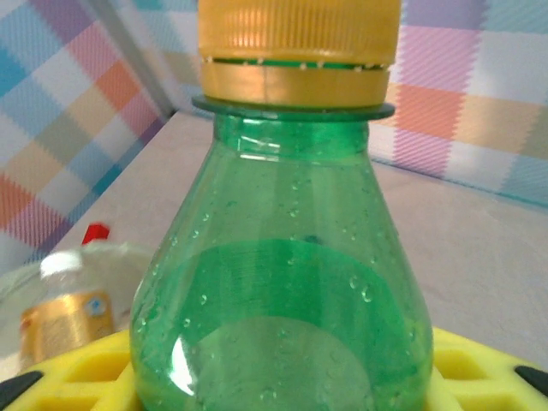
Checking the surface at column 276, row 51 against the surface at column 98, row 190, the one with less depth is the surface at column 276, row 51.
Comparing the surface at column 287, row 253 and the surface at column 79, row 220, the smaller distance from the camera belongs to the surface at column 287, row 253.
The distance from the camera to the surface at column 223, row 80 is 6.6 cm.
